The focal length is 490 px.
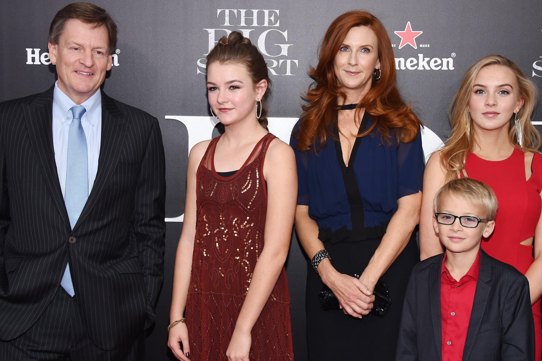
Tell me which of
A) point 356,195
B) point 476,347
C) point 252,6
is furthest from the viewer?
point 252,6

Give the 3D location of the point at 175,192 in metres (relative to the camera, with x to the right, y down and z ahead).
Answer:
(-0.56, 0.07, 2.90)

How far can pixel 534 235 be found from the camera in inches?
85.5

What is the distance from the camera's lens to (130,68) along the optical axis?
111 inches

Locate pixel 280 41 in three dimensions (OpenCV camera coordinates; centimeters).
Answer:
(6, -78, 278)

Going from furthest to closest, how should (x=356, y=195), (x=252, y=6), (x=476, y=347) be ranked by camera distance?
(x=252, y=6), (x=356, y=195), (x=476, y=347)

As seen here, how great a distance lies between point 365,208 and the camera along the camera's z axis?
2.14 meters

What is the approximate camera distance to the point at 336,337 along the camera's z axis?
82.9 inches

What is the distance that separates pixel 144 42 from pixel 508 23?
6.62 feet

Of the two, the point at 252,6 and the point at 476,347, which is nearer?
the point at 476,347

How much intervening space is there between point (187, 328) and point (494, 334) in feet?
3.86

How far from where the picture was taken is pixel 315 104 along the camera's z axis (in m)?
2.37

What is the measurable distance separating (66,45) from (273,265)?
4.08ft

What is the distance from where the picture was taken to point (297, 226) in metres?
2.25

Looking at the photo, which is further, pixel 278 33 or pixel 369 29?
pixel 278 33

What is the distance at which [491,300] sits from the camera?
1800 mm

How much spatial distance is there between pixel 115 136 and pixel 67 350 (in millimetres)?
880

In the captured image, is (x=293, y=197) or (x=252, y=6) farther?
(x=252, y=6)

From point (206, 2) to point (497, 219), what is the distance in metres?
1.88

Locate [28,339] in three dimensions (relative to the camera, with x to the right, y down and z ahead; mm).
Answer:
(-950, 624, 1920)

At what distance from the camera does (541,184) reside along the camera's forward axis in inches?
86.4

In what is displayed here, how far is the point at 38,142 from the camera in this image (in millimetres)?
1939

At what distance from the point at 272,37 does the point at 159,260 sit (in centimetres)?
141
